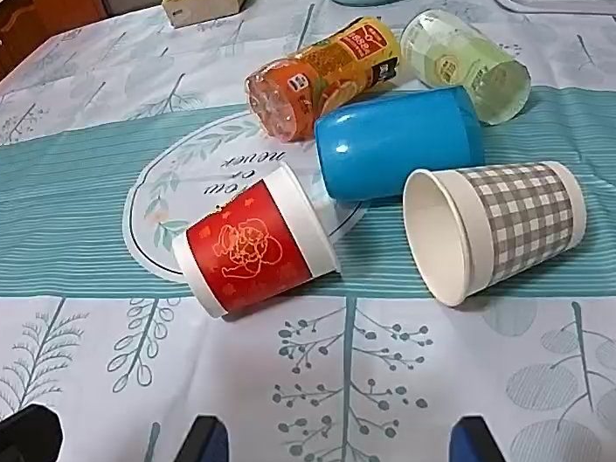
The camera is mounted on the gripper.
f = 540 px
**Question:** With pixel rows counted downward from the top edge, which has the larger row number, the pale green bottle seen at (440, 48) or the blue plastic cup seen at (372, 142)?
a: the pale green bottle
b: the blue plastic cup
**Answer:** b: the blue plastic cup

**Question:** If this photo were mirrored horizontally, which would appear on the left, the red paper cup seen at (260, 244) or the blue plastic cup seen at (372, 142)?
a: the blue plastic cup
b: the red paper cup
**Answer:** a: the blue plastic cup

**Question:** Working left-to-right across the frame, which of the blue plastic cup seen at (372, 142) and the red paper cup seen at (260, 244) gets handled last, the red paper cup seen at (260, 244) or the blue plastic cup seen at (372, 142)?
a: the red paper cup
b: the blue plastic cup
**Answer:** b: the blue plastic cup

